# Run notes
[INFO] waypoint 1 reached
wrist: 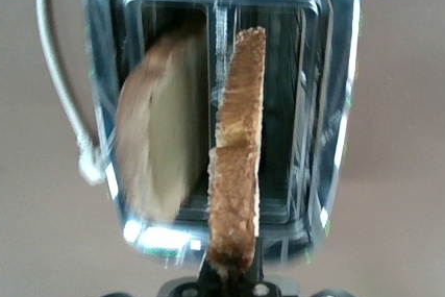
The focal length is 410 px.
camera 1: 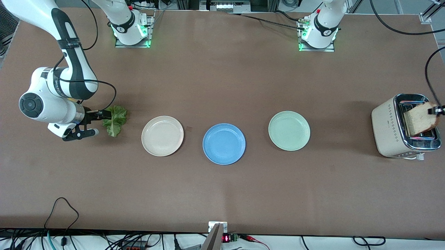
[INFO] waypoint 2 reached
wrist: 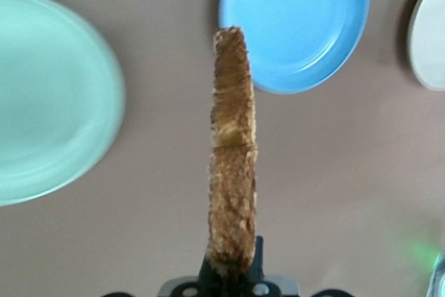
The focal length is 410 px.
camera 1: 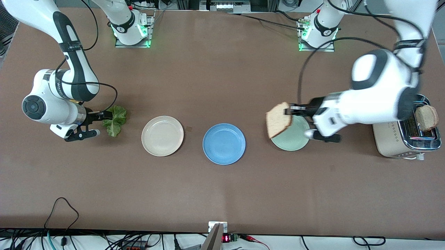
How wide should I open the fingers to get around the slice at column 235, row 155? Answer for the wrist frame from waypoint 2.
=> 14 millimetres.
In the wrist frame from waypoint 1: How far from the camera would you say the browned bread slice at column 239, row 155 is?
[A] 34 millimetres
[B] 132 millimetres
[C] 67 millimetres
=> B
